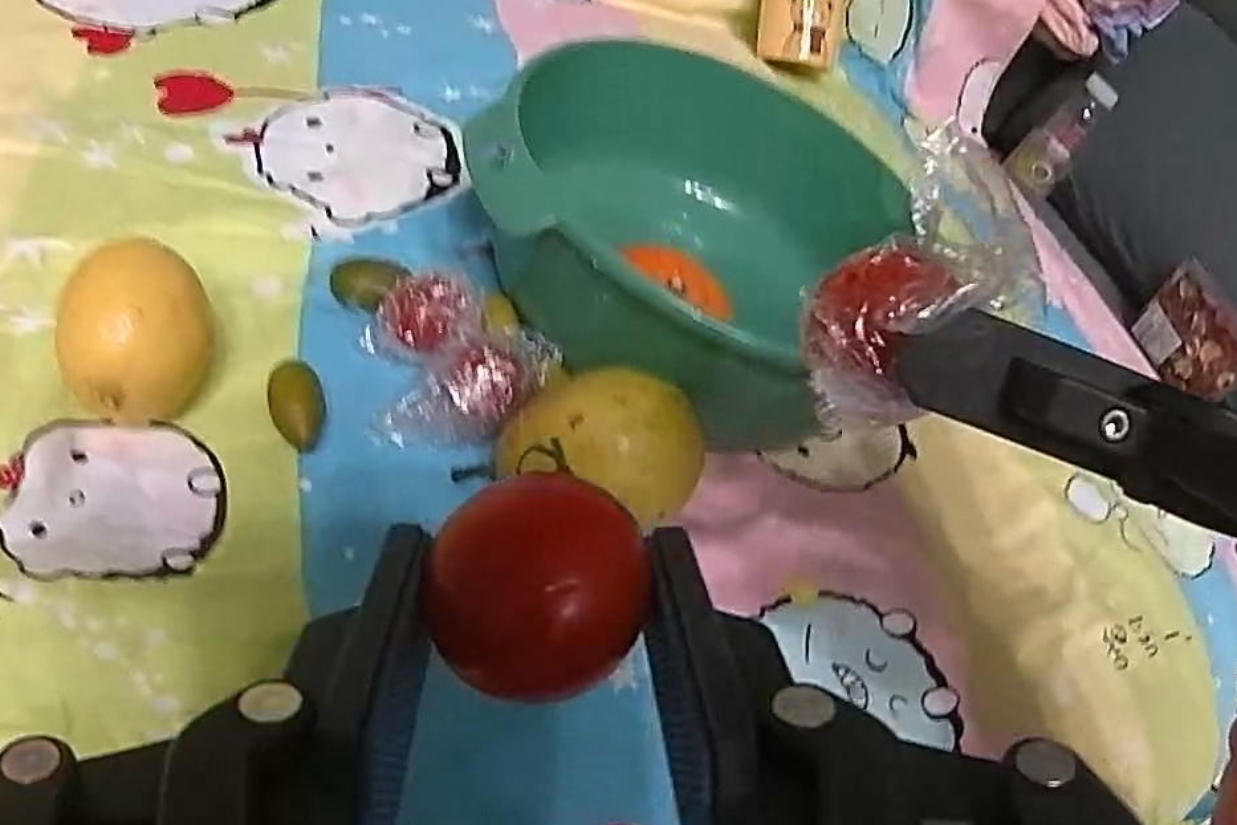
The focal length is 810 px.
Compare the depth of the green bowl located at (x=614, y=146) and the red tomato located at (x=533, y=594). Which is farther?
green bowl
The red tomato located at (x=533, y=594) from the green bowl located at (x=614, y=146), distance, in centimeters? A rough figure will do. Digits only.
33
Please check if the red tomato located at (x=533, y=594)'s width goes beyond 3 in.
No.
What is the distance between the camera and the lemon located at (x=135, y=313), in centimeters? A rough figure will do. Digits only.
21
